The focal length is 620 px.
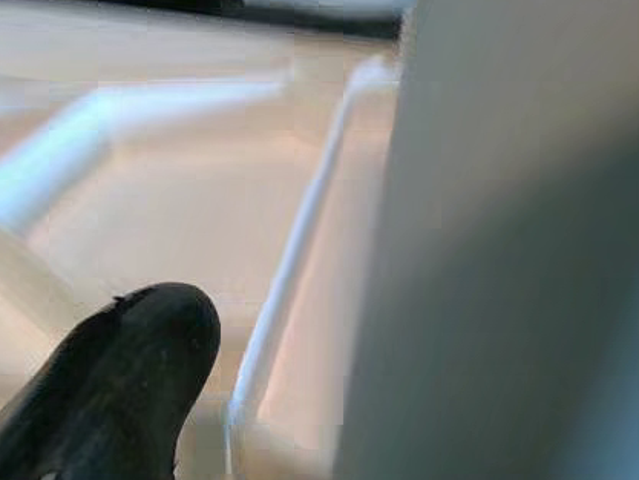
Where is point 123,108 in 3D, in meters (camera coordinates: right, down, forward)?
(-0.088, -0.059, 0.283)

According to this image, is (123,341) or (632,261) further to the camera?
(123,341)

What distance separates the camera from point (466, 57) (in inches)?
2.07

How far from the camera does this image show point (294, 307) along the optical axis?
17.6 centimetres

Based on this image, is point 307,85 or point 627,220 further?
point 307,85

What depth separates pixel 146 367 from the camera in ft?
0.24

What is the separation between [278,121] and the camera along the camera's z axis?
30.6 cm

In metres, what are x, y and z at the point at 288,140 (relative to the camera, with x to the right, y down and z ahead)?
(-0.015, -0.049, 0.306)

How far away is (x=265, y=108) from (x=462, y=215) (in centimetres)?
25.8

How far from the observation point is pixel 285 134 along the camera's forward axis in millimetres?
306

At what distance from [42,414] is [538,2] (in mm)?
60

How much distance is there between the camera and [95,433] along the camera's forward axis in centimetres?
6.4

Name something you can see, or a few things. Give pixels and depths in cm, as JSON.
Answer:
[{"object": "leg", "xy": [590, 269], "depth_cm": 5.4}]

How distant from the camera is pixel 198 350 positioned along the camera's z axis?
0.285ft

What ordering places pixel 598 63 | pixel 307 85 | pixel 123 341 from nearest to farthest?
pixel 598 63, pixel 123 341, pixel 307 85

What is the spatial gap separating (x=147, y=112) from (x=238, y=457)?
0.676 feet

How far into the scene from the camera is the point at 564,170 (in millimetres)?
53
